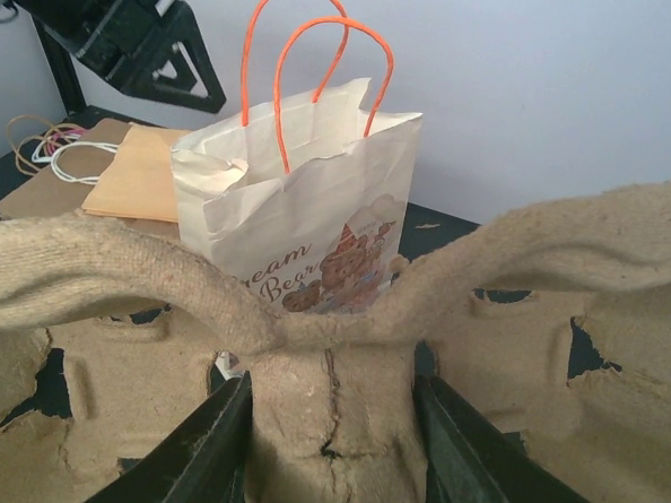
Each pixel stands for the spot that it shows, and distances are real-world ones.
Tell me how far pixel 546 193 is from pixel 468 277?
0.646m

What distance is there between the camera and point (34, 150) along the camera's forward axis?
2.334 ft

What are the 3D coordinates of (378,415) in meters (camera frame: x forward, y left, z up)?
(0.082, -0.008, -0.030)

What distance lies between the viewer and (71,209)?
2.000ft

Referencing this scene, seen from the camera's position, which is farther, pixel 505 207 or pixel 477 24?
pixel 505 207

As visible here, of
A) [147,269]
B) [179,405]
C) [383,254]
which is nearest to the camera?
[147,269]

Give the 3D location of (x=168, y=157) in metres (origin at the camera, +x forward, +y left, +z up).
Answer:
(0.681, 0.261, 0.147)

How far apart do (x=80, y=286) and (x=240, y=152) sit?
0.296 m

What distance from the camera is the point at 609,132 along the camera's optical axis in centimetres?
56.4

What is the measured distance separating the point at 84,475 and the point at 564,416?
13.5 centimetres

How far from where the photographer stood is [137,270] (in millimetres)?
70

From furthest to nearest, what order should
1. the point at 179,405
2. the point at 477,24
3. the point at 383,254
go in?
the point at 477,24 > the point at 383,254 > the point at 179,405

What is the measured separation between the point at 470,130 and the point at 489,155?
4.7cm

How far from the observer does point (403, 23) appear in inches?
22.17

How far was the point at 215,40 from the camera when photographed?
0.672m

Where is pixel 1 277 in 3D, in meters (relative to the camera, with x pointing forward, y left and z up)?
(0.069, 0.054, -0.004)

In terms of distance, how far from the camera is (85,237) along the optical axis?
68mm

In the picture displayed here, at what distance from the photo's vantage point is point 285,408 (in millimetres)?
80

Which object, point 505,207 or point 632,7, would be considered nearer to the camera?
point 632,7

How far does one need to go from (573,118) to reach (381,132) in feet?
1.160

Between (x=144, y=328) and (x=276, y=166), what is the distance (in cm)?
29.1

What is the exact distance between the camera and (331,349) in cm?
8.1
